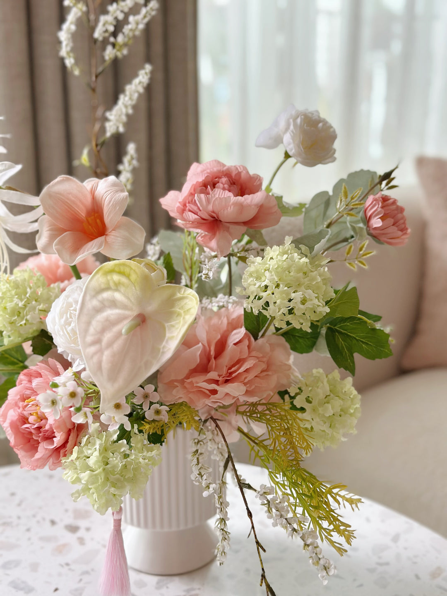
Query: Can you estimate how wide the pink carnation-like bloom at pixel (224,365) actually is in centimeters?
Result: 14.1 centimetres.
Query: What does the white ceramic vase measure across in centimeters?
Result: 11.0 centimetres.
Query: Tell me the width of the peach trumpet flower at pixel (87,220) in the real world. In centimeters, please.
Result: 10.8 centimetres.
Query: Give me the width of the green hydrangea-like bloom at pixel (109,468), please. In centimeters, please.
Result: 9.6 centimetres.
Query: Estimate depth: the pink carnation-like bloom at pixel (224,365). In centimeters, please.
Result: 87.5 centimetres.
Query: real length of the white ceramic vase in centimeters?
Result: 17.8 centimetres.
